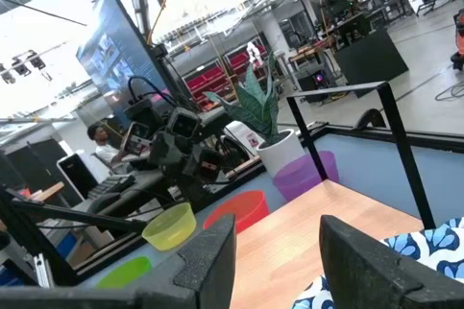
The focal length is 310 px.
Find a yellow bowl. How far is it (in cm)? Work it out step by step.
Pixel: (170, 228)
Opposite edges: (147, 239), (193, 216)
Span in the image = √((193 − 147)² + (239 − 216)²) = 51 px
True span ≈ 10.8 cm
Depth = focal length × true span / span in the image = 310 × 10.8 / 51 = 65.6 cm
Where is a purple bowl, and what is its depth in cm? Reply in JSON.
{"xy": [296, 178], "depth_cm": 58.2}
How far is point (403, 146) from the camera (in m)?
0.251
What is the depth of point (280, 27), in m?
4.279
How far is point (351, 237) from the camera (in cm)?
8.5
